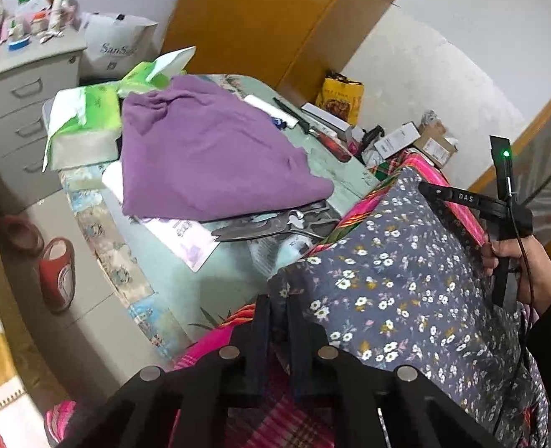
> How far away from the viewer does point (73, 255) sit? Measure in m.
Around 0.674 metres.
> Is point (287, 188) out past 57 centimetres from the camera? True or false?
false
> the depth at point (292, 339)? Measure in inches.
Around 3.4 inches.
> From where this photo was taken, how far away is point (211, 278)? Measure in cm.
25.4 centimetres, roughly.
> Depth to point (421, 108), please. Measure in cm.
I'd estimate 109.0 centimetres.
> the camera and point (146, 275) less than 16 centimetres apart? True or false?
false
